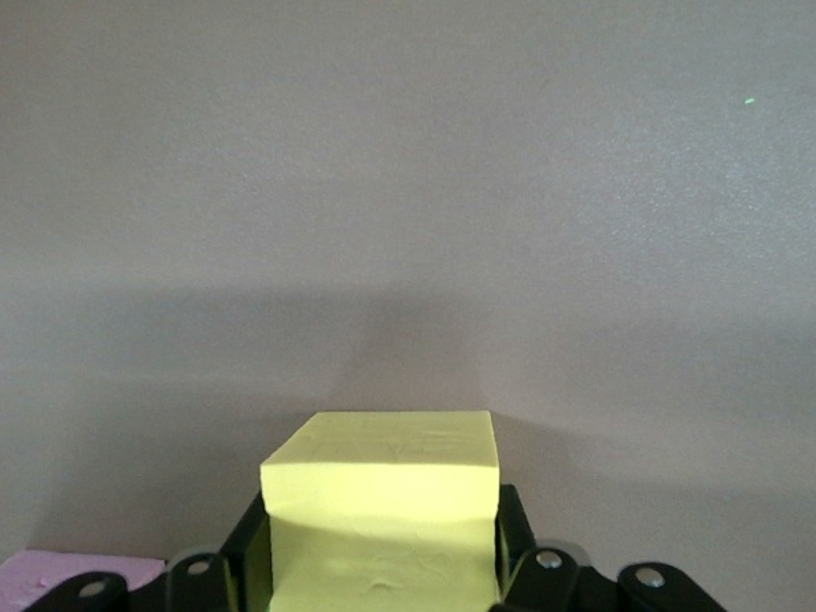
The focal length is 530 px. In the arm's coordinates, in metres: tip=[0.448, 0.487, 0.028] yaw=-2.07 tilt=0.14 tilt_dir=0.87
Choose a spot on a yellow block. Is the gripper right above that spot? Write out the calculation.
Yellow block: pixel (381, 501)
Where the gripper would land: (388, 508)
Gap right in the picture ≈ 0.006 m
Gap up in the picture ≈ 0.018 m
Picture right, in the arm's axes = (cos(yaw), sin(yaw)) = (cos(-2.07), sin(-2.07)) = (-0.479, -0.878)
Picture up, in the arm's axes = (-sin(yaw), cos(yaw)) = (0.878, -0.479)
Move = gap right × picture right + gap up × picture up = 0.006 × (-0.479, -0.878) + 0.018 × (0.878, -0.479) = (0.013, -0.014) m
Target = tip + move = (0.448, 0.487) + (0.013, -0.014) = (0.461, 0.473) m
Distance to move = √(0.013² + (-0.014)²) = 0.019 m
Lined up (within 0.02 m)? 0.019 < 0.02, so yes
